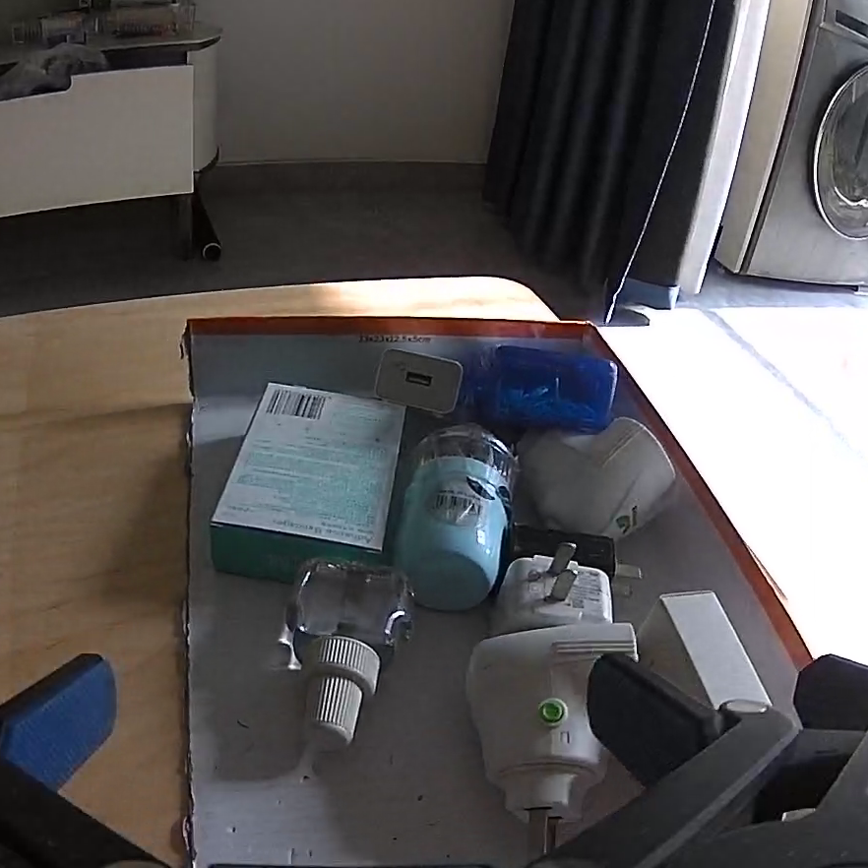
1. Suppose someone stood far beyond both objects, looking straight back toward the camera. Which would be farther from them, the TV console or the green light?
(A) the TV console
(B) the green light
B
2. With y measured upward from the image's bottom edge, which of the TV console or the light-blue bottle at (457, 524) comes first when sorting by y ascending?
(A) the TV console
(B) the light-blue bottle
B
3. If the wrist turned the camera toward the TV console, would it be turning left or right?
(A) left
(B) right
A
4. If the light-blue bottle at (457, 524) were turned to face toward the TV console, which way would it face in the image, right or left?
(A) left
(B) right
A
